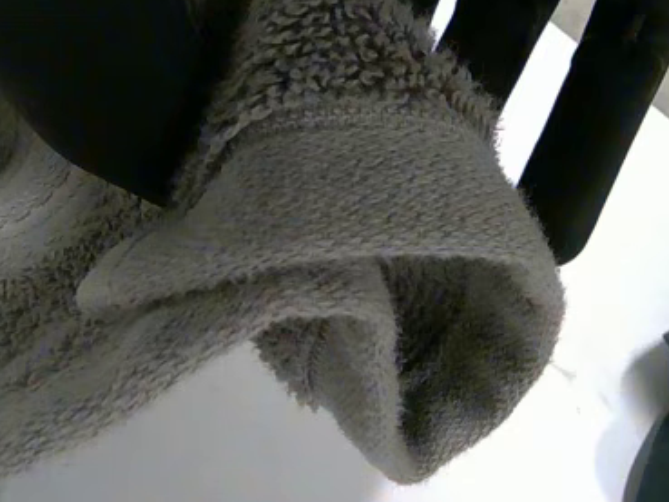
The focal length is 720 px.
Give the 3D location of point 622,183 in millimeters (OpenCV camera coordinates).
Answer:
(183, -43, 456)

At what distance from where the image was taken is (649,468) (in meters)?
0.274

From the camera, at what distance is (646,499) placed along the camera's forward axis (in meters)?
0.264

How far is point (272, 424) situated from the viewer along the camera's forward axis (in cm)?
21.9

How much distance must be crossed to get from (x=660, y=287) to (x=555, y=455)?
16.4 centimetres

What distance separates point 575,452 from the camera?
10.76 inches

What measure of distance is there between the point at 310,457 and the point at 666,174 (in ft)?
1.291

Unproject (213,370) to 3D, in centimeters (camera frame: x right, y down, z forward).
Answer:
(-3.8, 3.7, 22.1)

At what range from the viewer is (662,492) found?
26.3cm

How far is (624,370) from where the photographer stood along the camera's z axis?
1.056 feet

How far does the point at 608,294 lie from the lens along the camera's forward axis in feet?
1.172

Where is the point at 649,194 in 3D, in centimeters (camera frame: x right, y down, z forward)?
(20.5, -3.7, 46.6)

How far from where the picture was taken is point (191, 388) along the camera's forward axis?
0.213 meters

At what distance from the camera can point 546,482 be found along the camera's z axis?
0.256 meters
